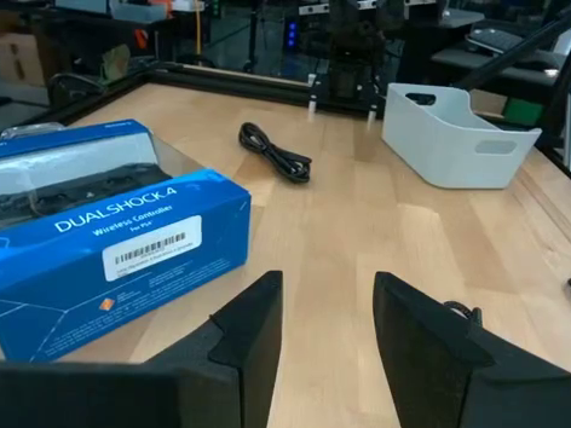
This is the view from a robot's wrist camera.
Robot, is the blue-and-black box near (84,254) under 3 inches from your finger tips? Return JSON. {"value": false}
